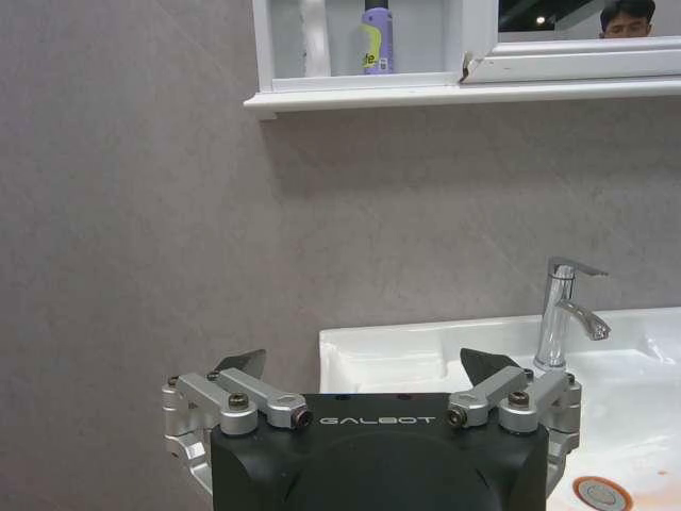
Q1. What is the depth value of the spot at [374, 114]?
(A) 143mm (B) 666mm (C) 309mm (D) 1436mm
A1. B

Q2. What is the depth value of the spot at [427, 37]?
(A) 647mm (B) 321mm
A2. A

Q3. 400mm — is the spot at [485, 202] closer than that to the camera?
(A) No (B) Yes
A3. A

Q4. If you measured straight from the spot at [427, 37] to the spot at [646, 425] with a ruler, what would you get?
(A) 696mm (B) 1520mm (C) 3318mm (D) 319mm
A4. A

Q5. please estimate depth for the spot at [513, 154]
(A) 392mm (B) 1218mm (C) 2148mm (D) 691mm
A5. D

Q6. Give me the direct distance from the spot at [10, 311] to the spot at [154, 316].
(A) 935mm (B) 1824mm (C) 479mm (D) 246mm
A6. D

Q7. Compute the depth of the spot at [10, 311] in camera coordinates.
(A) 1425mm (B) 2850mm (C) 357mm (D) 713mm
A7. D

